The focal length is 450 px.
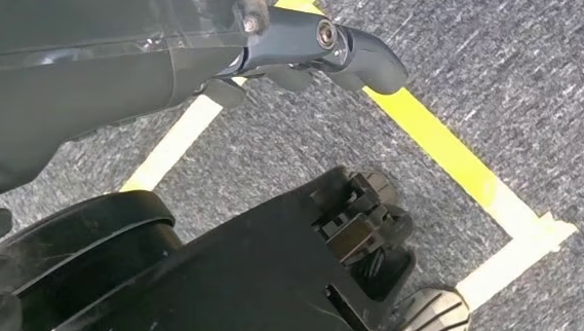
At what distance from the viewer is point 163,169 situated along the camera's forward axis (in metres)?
0.572

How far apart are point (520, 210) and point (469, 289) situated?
0.101 meters

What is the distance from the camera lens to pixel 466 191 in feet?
1.553

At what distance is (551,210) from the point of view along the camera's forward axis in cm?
45.2

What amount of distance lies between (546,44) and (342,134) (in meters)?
0.234

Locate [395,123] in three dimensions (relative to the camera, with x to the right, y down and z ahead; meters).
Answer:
(0.116, -0.046, 0.494)

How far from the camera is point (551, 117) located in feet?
1.486

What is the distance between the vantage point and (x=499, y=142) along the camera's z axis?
1.529 ft

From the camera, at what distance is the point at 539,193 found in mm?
455

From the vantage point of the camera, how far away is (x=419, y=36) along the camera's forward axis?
488 millimetres

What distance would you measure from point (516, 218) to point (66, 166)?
0.570 meters

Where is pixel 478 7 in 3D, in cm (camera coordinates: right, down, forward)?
(20.2, -17.0, 47.3)

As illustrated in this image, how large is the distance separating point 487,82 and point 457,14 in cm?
8.1

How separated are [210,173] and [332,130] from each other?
0.159 m

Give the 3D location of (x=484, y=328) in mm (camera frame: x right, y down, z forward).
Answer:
(209, 176, 467)

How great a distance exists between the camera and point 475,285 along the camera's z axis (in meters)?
0.471

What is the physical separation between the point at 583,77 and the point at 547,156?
0.290ft

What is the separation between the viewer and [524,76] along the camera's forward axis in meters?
0.460
